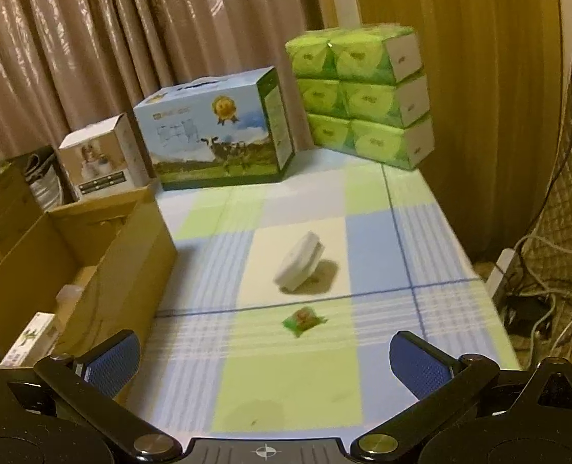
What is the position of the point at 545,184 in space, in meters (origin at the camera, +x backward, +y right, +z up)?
(-0.872, 0.711, 0.132)

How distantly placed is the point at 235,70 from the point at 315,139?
0.83 m

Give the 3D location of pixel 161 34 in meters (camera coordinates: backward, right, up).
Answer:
(-1.406, -0.512, 0.839)

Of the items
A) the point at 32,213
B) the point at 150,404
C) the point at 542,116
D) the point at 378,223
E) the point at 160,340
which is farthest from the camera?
the point at 32,213

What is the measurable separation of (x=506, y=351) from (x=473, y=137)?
2.009ft

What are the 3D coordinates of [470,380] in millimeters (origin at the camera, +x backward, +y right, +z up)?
(-75, 42, -33)

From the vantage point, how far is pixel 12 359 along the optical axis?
375 mm

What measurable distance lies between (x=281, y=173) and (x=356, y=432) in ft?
1.75

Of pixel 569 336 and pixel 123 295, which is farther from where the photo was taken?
pixel 569 336

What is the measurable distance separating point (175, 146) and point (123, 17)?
1023 millimetres

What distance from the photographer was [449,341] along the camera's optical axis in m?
0.37

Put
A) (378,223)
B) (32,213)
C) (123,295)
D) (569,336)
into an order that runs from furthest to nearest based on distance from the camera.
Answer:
(32,213)
(569,336)
(378,223)
(123,295)

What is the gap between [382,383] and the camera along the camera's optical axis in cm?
35.0

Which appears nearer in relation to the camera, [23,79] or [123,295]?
[123,295]

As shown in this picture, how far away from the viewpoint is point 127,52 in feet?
4.60

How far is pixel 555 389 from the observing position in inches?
2.69

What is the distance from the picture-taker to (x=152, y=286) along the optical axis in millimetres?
501

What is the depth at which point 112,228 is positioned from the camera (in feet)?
1.88

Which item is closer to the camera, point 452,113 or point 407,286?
point 407,286

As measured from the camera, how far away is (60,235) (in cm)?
58.5

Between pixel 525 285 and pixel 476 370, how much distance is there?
87.2 cm

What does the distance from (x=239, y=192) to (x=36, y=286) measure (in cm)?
41.3

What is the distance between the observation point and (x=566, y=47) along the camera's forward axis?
0.65 meters
